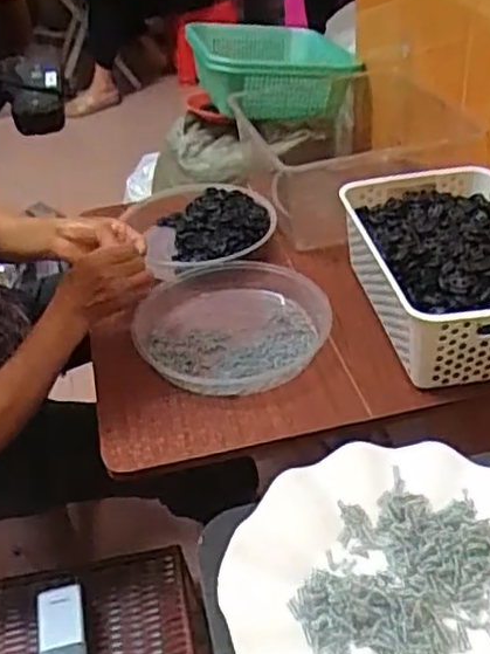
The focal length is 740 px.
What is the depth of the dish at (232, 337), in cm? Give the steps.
Edges: (137, 352), (330, 305)
Actual size: about 24.4 cm
Apparent size = sqrt((330 - 137)^2 + (352 - 305)^2) = 199 px
Distance = focal length * actual size / apparent size = 740 * 24.4 / 199 = 90.7 cm
